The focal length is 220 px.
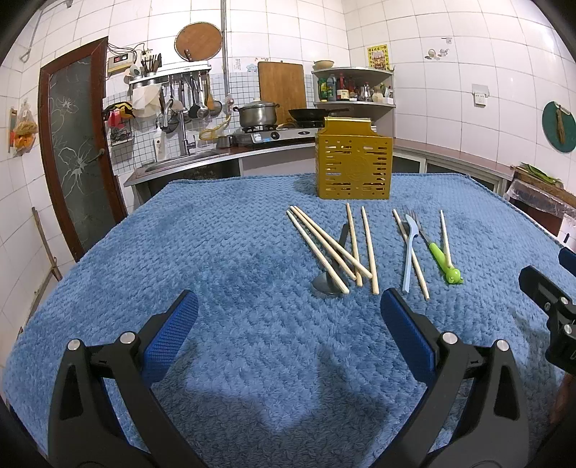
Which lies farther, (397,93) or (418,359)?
(397,93)

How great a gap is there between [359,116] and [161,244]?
2.18 m

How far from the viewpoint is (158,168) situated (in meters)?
1.06

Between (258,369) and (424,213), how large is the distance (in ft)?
1.23

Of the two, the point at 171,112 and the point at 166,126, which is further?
the point at 171,112

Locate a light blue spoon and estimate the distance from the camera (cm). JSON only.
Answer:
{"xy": [409, 248], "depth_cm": 25.7}

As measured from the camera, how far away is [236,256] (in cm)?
28.1

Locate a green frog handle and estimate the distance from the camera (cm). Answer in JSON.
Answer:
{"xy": [441, 260], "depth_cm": 22.8}

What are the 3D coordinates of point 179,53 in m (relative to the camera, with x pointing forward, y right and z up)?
(1.069, -0.770, 1.258)

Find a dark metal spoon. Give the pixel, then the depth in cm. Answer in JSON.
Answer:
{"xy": [325, 284], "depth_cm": 22.3}

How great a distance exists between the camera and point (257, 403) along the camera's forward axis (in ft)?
0.40

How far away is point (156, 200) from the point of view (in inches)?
19.31

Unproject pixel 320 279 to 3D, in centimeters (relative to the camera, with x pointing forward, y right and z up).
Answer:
(23.0, 3.5, -5.3)

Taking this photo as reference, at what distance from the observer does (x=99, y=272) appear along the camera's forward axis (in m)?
0.24

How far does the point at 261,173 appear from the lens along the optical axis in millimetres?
1250

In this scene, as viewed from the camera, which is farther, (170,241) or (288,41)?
(288,41)

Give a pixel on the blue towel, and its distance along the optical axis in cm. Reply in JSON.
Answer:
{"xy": [215, 252], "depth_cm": 29.1}

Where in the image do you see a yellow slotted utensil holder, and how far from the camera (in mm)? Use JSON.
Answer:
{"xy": [352, 167], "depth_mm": 402}

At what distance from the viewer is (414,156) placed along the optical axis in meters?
1.13

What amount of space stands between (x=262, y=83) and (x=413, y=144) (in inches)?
48.54

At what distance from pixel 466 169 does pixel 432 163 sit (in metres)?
0.22

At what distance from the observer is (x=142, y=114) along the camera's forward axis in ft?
3.46
